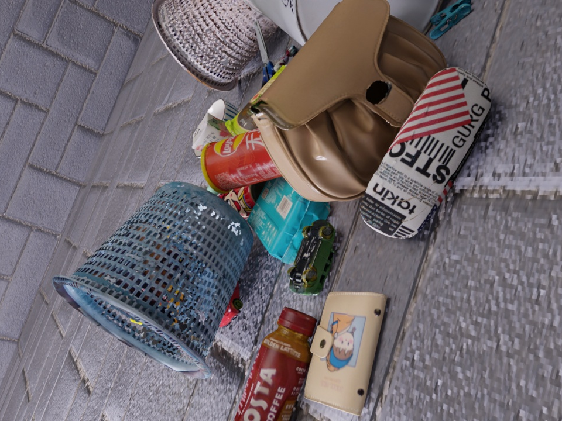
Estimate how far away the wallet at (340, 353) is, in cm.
53.7
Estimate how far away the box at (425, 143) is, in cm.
51.0
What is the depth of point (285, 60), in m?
0.86
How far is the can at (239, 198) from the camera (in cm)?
82.6
